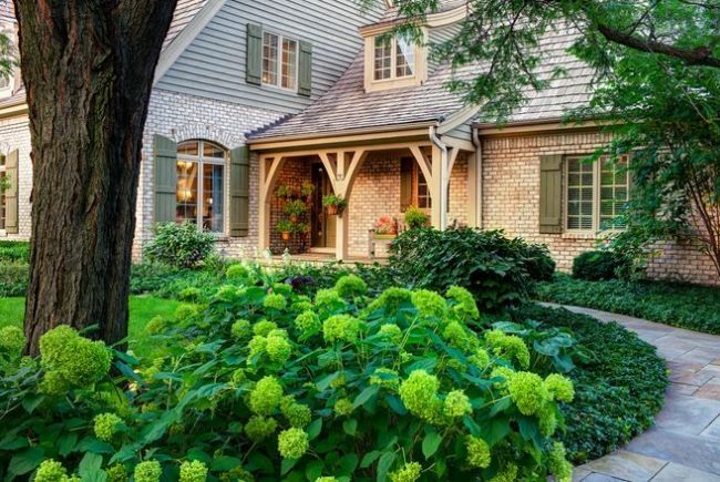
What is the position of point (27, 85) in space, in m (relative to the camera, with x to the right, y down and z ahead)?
(-1.46, -0.68, 2.79)

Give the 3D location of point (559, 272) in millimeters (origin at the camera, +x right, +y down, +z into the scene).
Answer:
(3733, 579, 11836)

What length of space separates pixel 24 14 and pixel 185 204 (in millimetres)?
11241

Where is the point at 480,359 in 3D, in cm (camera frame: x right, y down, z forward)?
(35, 35, 186)

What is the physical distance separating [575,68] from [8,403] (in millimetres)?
12712

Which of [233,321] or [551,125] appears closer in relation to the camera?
[233,321]

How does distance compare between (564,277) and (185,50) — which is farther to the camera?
(185,50)

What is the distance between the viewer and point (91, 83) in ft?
8.93

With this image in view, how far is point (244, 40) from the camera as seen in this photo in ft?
47.7

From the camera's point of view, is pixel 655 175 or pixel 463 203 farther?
pixel 463 203

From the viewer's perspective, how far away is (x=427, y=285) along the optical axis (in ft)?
20.6

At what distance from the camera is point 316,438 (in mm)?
1771

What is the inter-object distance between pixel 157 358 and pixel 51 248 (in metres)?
0.92

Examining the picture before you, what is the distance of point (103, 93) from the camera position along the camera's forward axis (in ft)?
8.99

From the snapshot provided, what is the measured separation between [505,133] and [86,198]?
10.8m

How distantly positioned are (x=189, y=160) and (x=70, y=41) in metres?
11.4

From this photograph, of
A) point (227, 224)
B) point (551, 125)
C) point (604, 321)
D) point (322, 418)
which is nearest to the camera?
point (322, 418)

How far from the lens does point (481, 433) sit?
59.9 inches

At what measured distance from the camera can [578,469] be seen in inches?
131

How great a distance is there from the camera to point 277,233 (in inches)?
615

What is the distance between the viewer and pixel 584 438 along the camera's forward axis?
3574mm

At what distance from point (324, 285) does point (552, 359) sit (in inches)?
120

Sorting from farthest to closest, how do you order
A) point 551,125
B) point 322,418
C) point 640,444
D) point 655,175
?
point 551,125
point 655,175
point 640,444
point 322,418
